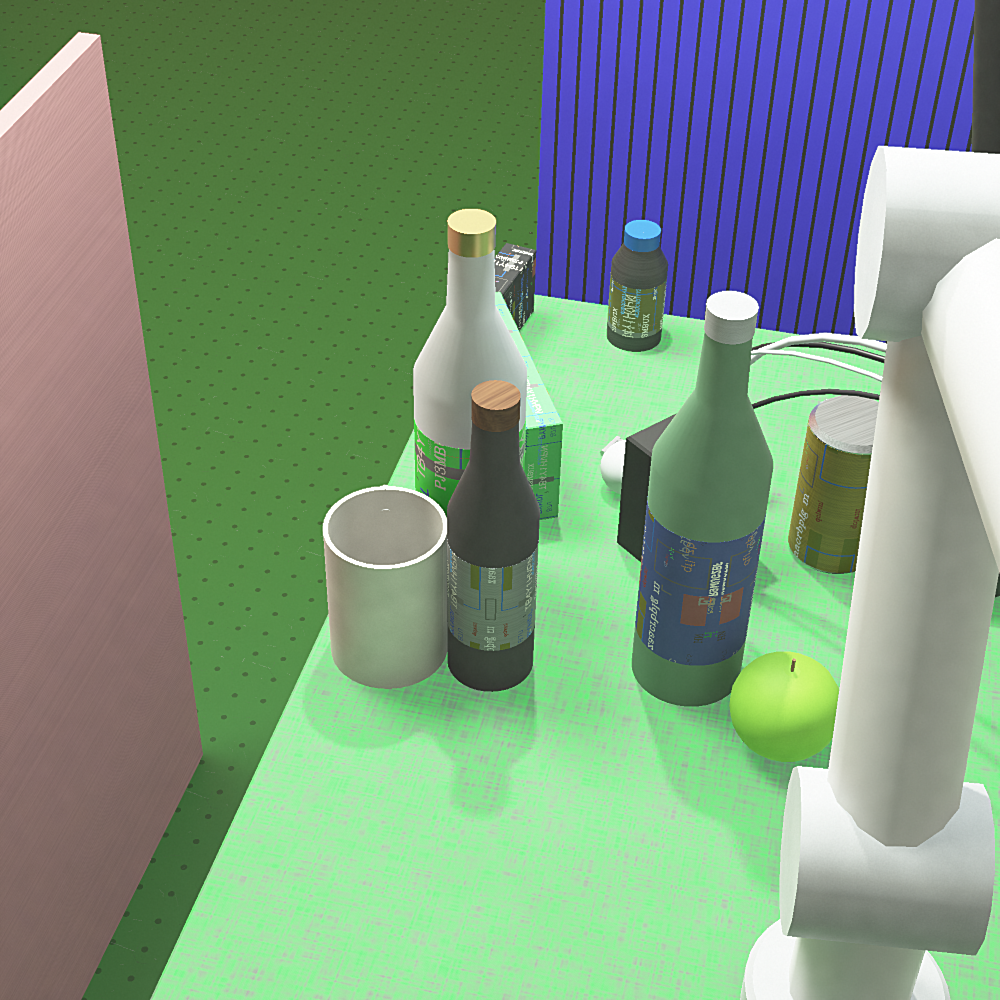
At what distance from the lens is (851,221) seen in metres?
1.75

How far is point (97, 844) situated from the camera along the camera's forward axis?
1800 mm

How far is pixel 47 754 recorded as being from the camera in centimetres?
163.2

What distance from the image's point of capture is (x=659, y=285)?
4.684 ft

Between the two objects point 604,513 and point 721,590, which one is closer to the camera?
point 721,590

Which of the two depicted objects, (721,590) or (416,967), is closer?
(416,967)

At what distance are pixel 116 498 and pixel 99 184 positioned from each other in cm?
32.7

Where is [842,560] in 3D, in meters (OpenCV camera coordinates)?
(0.251, 0.044, 1.240)

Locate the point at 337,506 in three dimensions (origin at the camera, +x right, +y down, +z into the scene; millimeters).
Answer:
(-109, 4, 1130)

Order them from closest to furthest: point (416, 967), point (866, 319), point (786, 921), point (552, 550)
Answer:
point (866, 319), point (786, 921), point (416, 967), point (552, 550)

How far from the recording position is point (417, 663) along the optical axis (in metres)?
1.15

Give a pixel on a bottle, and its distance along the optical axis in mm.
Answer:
(637,289), 1423 mm

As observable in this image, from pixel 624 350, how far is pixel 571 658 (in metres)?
0.38

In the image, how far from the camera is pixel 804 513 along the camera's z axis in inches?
48.52

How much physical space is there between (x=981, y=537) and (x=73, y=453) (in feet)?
3.31

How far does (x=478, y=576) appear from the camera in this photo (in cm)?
108.9

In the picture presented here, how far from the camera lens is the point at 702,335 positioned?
1486mm

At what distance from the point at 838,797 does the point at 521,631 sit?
0.33 metres
